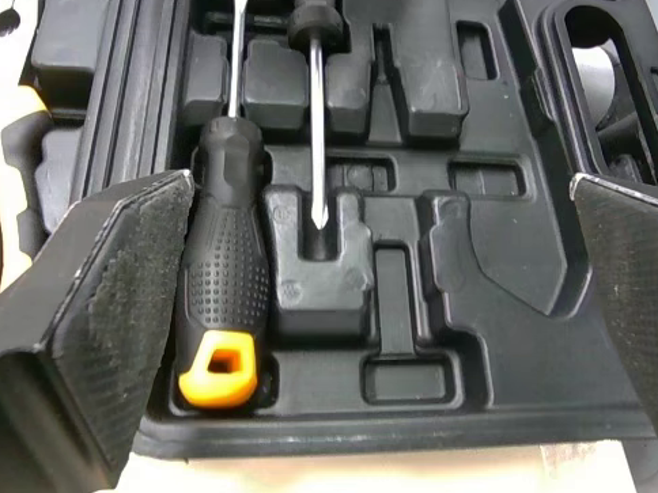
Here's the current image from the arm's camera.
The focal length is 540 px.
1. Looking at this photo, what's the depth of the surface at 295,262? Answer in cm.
Roughly 14.9 centimeters
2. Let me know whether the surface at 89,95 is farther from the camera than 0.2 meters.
Nope
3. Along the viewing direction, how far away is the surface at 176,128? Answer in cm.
Roughly 16.2 centimeters
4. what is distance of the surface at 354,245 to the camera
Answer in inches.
Roughly 6.1 inches
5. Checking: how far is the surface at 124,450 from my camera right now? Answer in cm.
Roughly 7.5 centimeters
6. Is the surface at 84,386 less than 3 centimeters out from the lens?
Nope
